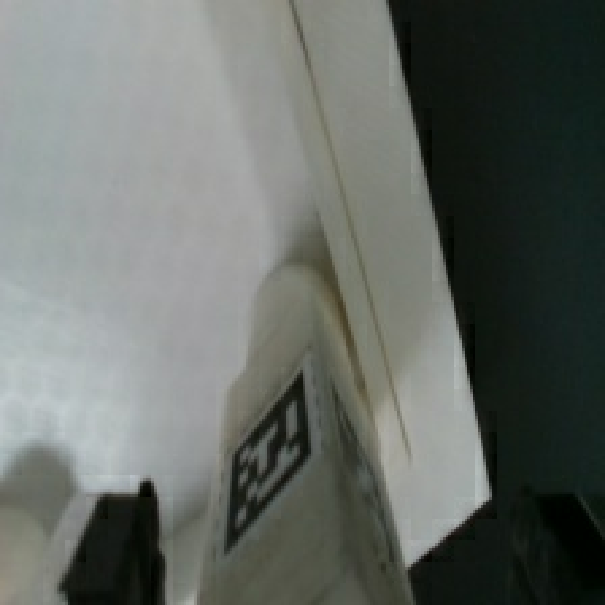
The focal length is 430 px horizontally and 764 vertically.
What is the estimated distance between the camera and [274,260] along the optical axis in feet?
0.464

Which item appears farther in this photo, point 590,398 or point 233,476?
point 590,398

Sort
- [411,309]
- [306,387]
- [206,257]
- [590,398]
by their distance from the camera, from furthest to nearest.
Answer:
[590,398] > [206,257] > [411,309] > [306,387]

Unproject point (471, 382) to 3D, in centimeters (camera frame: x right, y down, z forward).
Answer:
(6.1, 1.8, 15.8)

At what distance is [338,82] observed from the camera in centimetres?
10.6

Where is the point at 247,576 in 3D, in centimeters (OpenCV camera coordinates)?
(-1.0, 2.7, 7.3)

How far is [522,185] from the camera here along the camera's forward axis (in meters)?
0.145

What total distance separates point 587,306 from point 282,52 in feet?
0.410

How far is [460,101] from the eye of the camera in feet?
0.454

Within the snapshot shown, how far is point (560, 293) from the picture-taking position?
0.154m

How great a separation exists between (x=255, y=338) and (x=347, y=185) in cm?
3.9

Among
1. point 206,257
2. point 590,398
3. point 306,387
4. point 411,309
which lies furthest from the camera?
point 590,398

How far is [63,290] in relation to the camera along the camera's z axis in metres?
0.138

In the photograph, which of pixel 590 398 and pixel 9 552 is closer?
pixel 9 552

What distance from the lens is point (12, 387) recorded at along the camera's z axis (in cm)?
14.3

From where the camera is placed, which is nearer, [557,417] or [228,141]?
[228,141]

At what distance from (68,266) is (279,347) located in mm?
74

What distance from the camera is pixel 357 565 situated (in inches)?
2.43

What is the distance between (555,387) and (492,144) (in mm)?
61

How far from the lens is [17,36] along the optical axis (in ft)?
0.401

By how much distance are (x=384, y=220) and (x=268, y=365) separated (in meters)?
0.038

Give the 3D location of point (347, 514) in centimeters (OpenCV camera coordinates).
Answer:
(0.6, 1.9, 6.7)

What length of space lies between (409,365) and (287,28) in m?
0.062
